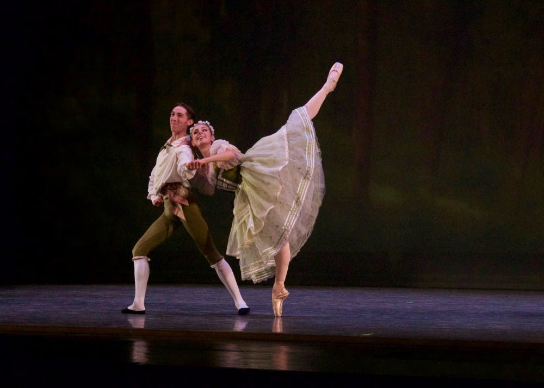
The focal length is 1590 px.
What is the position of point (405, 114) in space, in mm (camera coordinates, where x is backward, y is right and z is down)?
(-14398, 1209, -717)

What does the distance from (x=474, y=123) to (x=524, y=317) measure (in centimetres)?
461

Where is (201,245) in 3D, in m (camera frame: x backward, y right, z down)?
(-9.74, -0.43, 0.32)

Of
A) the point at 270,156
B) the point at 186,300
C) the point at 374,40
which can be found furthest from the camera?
the point at 374,40

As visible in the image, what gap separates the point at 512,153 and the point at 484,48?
0.98 metres

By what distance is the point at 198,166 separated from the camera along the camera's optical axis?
8.92 meters

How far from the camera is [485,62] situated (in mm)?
14078

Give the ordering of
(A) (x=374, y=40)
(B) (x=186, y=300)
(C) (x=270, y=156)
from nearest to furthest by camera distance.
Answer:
(C) (x=270, y=156), (B) (x=186, y=300), (A) (x=374, y=40)

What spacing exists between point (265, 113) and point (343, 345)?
779 centimetres

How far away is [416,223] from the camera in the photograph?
565 inches

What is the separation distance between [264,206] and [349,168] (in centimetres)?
544

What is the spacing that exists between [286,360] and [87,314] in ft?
11.5

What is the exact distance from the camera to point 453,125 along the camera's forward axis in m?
14.2

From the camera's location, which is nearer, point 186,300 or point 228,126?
point 186,300

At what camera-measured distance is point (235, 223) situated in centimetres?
963

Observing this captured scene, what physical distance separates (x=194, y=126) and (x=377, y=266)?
539 centimetres

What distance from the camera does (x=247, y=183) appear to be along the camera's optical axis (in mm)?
9398

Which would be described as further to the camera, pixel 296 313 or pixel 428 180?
pixel 428 180

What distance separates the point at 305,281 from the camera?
50.3 ft

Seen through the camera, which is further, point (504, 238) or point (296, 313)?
point (504, 238)

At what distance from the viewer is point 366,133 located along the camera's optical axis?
14.5 meters

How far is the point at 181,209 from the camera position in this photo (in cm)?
970

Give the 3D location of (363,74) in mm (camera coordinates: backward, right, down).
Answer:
(-14586, 836, -1100)
